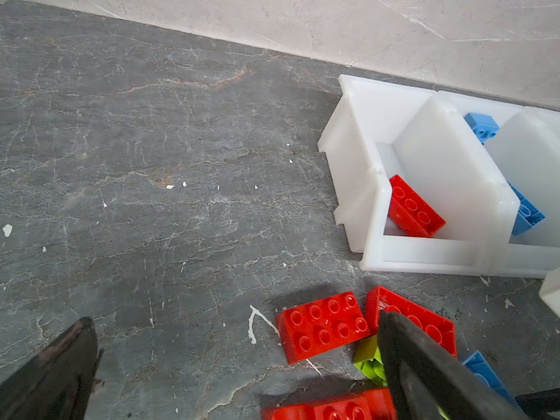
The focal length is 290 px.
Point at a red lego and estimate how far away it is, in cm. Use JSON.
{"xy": [320, 325], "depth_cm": 21.4}
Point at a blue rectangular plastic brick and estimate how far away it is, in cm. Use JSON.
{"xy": [481, 123], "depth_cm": 33.3}
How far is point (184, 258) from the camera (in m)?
0.243
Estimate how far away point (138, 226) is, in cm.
25.2
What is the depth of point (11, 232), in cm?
22.8
